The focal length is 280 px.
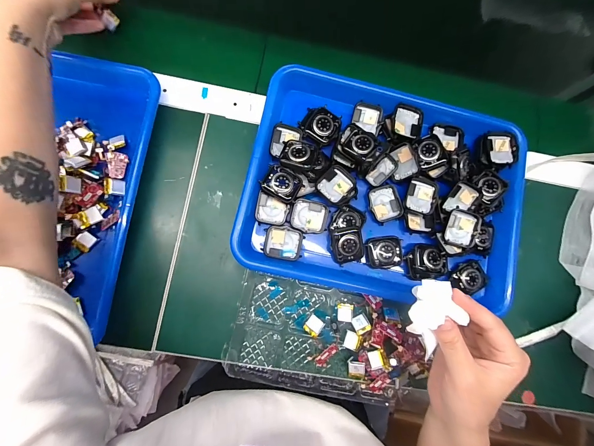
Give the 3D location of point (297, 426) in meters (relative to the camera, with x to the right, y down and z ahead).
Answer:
(0.001, 0.210, 0.293)

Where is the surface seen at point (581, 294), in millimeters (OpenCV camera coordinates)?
(361, 90, 359)

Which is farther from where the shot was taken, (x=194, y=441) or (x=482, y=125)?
(x=482, y=125)

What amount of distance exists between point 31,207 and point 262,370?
0.27 meters

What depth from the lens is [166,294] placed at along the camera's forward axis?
33.3cm

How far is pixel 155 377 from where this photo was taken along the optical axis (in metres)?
0.78

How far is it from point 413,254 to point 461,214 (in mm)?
75

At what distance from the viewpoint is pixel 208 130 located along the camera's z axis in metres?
0.36

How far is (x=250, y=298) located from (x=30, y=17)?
0.33 meters

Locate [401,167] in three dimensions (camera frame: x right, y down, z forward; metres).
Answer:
(0.130, -0.069, 0.352)

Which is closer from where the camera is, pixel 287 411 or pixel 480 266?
pixel 287 411

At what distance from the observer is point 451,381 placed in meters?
0.24

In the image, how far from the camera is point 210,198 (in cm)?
34.6

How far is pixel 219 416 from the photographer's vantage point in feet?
0.81

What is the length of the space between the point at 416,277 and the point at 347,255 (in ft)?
0.29

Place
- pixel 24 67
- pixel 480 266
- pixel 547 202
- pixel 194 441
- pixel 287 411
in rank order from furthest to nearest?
pixel 547 202 → pixel 480 266 → pixel 287 411 → pixel 24 67 → pixel 194 441

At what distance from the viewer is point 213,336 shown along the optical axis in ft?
1.09

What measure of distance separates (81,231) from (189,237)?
11.5cm

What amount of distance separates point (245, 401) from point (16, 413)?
0.611 ft

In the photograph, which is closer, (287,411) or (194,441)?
(194,441)

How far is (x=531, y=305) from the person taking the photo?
0.37 meters

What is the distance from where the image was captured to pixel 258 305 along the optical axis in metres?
0.34

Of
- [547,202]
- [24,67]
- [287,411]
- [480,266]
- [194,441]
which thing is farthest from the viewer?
[547,202]
